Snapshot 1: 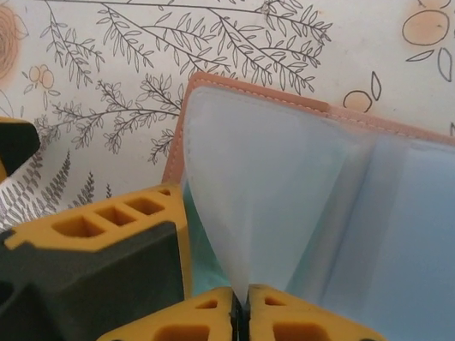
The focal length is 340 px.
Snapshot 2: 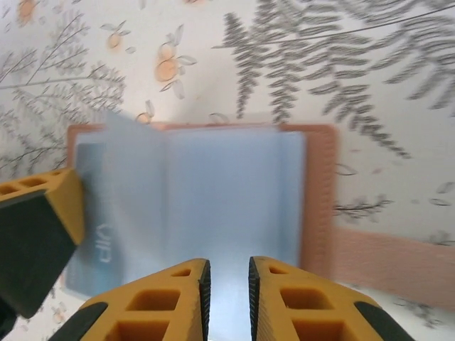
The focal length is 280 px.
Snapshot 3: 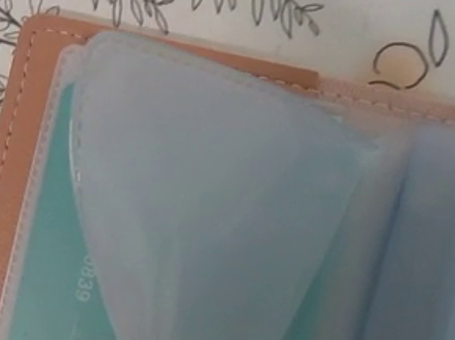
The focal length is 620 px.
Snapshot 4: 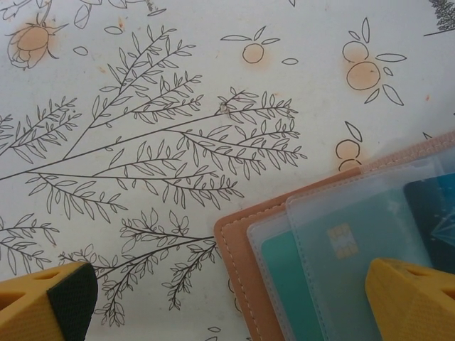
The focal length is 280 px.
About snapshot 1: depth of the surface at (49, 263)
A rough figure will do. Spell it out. Sixty-nine millimetres
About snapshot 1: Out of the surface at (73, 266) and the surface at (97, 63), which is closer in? The surface at (73, 266)
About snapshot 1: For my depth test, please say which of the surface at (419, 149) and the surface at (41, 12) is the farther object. The surface at (41, 12)
